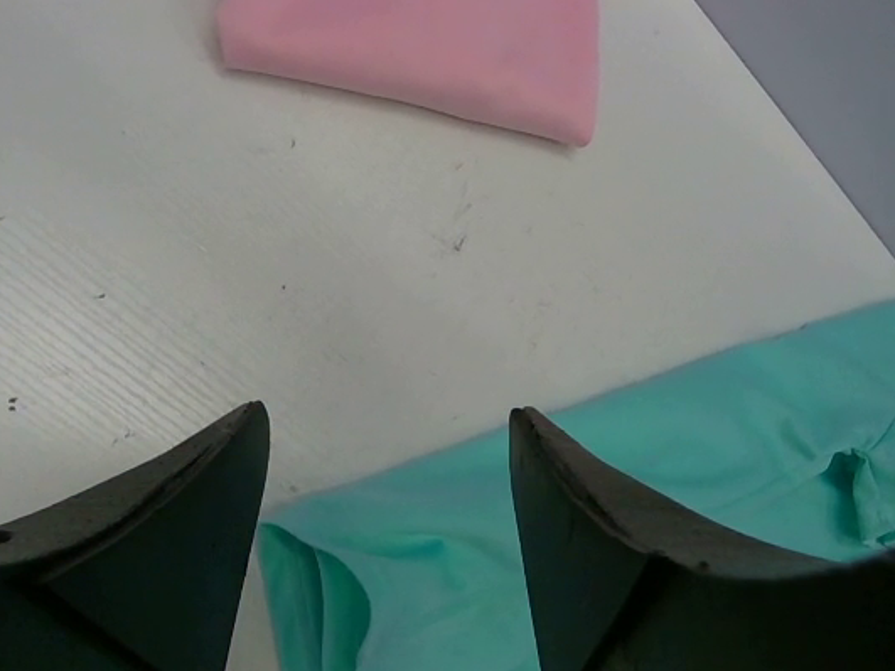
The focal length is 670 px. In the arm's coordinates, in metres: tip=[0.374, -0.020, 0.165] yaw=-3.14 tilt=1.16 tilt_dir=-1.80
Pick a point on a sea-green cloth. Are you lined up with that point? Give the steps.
Sea-green cloth: at (811, 435)
Where the gripper would land, going straight down: (239, 447)
Offset right in the image ≈ 0.340 m
Offset up in the image ≈ 0.018 m
Image right, in the arm's axes = (cos(yaw), sin(yaw)) = (cos(-3.14), sin(-3.14)) = (-1.000, -0.002)
Image up, in the arm's axes = (-sin(yaw), cos(yaw)) = (0.002, -1.000)
Move = offset right · image right + offset up · image up = 0.340 · (-1.000, -0.002) + 0.018 · (0.002, -1.000) = (-0.340, -0.019) m
Target = tip + move = (0.374, -0.020) + (-0.340, -0.019) = (0.034, -0.039) m
Length of the move = √((-0.340)² + (-0.019)²) = 0.341 m
Lined up (within 0.02 m)? 0.341 ≥ 0.02, so no
